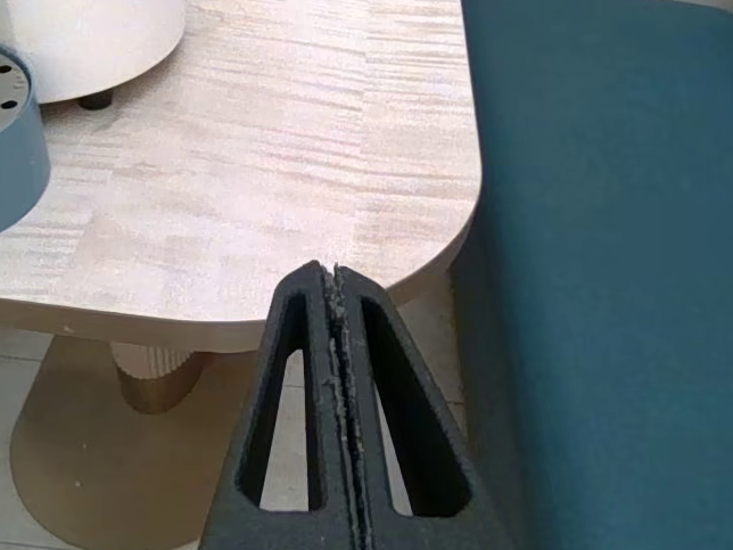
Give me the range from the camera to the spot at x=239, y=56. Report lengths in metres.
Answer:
Its depth is about 0.473 metres.
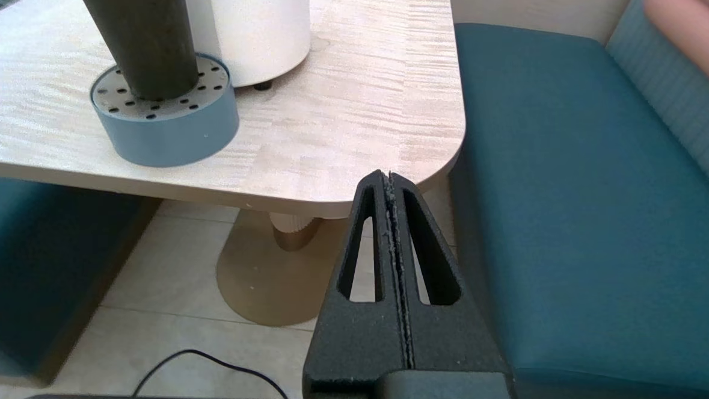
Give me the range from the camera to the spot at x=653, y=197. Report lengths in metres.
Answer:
Its depth is about 0.684 metres.
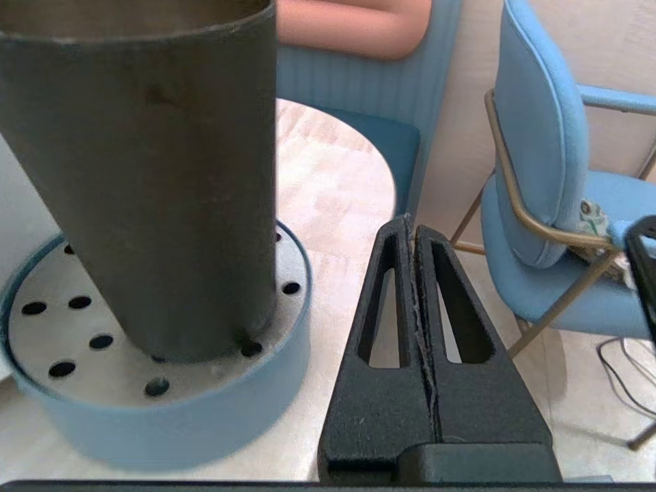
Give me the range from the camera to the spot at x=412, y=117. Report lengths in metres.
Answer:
Its depth is about 1.092 metres.
